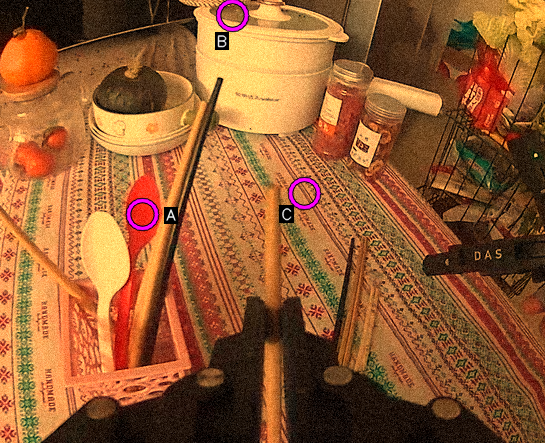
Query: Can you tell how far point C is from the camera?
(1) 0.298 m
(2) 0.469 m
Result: 2
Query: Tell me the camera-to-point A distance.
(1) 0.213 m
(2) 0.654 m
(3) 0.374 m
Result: 1
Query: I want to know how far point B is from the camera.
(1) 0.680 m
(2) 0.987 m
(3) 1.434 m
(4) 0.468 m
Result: 4
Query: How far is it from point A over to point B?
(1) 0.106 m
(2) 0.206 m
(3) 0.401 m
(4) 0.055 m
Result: 3
